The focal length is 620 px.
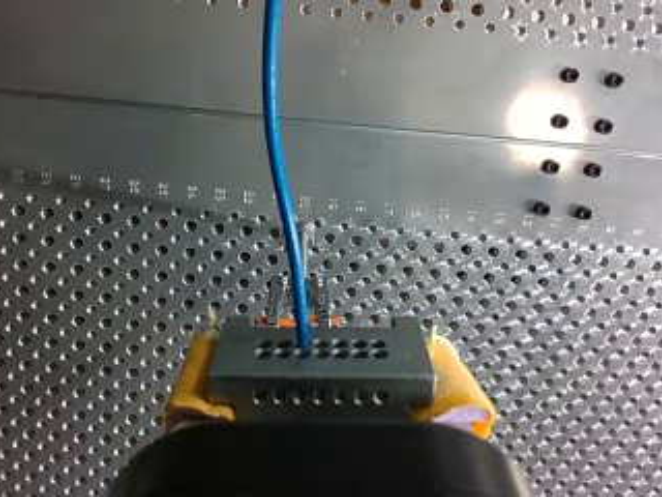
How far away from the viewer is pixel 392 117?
428mm

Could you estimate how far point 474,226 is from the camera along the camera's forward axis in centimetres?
45.2

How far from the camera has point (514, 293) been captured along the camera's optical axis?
0.467 meters

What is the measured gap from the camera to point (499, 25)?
0.414m

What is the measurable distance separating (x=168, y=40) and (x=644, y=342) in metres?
0.409

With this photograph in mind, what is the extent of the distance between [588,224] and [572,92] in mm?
94

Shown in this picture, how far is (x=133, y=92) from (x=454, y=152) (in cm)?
22.1

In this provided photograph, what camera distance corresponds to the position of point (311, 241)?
44.8 centimetres

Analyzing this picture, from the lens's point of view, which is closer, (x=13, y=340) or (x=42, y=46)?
(x=42, y=46)

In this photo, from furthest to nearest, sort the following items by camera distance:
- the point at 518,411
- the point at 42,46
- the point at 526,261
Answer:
the point at 518,411
the point at 526,261
the point at 42,46

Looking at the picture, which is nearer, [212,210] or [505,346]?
[212,210]

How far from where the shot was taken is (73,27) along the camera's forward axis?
40.4 cm

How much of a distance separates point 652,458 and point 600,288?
0.524ft

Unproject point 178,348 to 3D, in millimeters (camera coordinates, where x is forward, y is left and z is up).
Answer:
(469, 116, -76)

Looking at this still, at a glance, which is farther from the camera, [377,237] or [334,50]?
[377,237]

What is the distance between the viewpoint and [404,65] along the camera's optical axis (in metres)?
0.419

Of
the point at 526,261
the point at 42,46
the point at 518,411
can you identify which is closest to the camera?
the point at 42,46

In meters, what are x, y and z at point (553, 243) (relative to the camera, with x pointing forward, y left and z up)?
(0.458, -0.161, 0.004)

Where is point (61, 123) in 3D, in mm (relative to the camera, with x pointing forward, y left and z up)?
(420, 183, 85)

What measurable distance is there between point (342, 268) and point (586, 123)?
19.5 centimetres

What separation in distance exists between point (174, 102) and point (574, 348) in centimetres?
34.5

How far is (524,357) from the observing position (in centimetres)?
48.5

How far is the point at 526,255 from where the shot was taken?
0.460 meters
